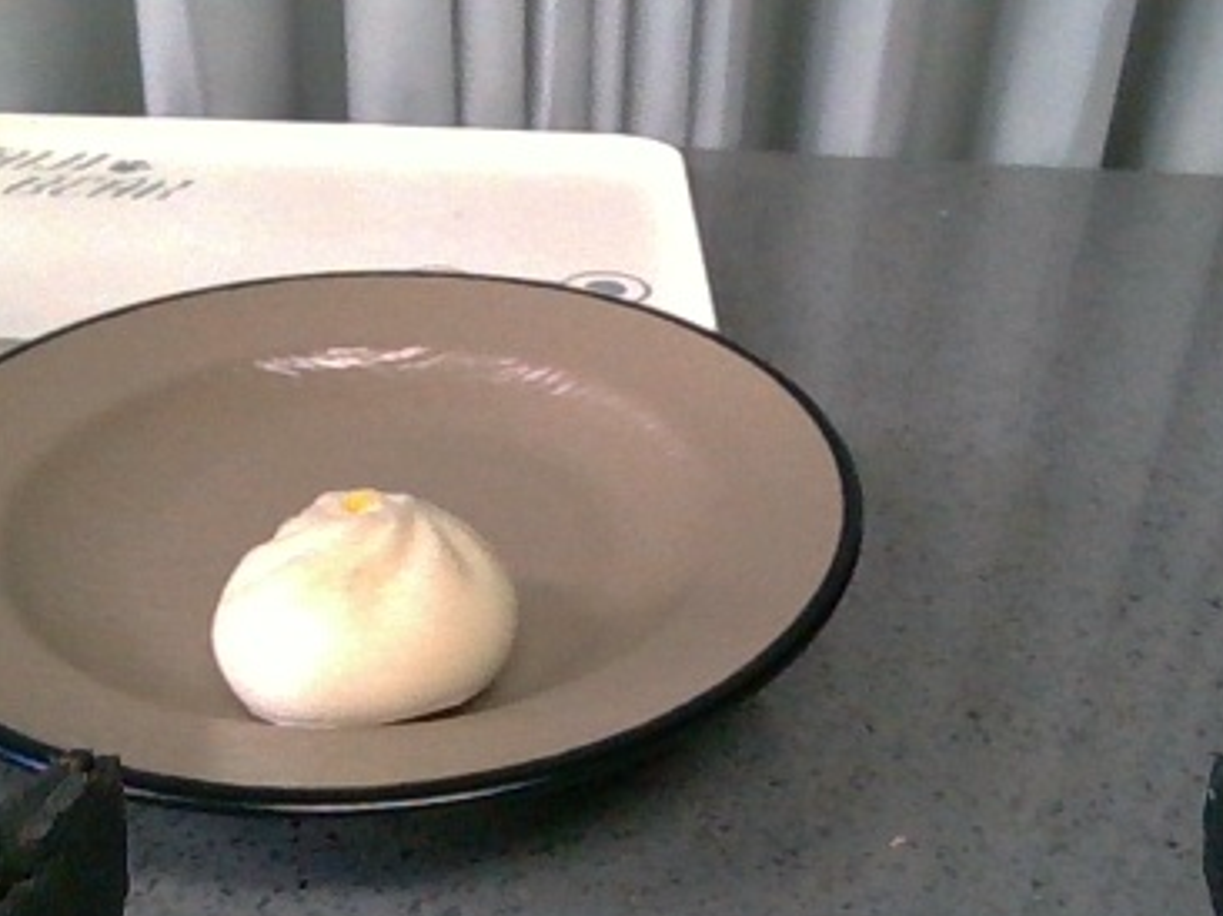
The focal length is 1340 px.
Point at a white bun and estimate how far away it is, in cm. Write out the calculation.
Location: (365, 606)
Endpoints: (218, 608), (516, 608)
Size in the image = 516 − 218 = 298 px
Real size ≈ 5.6 cm
Distance from the camera = focal length × real size / size in the image = 1340 × 5.6 / 298 = 25.2 cm
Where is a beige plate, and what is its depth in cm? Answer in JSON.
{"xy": [633, 479], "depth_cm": 34.7}
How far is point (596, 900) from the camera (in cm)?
25.6
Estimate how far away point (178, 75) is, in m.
0.701
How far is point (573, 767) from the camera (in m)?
0.222
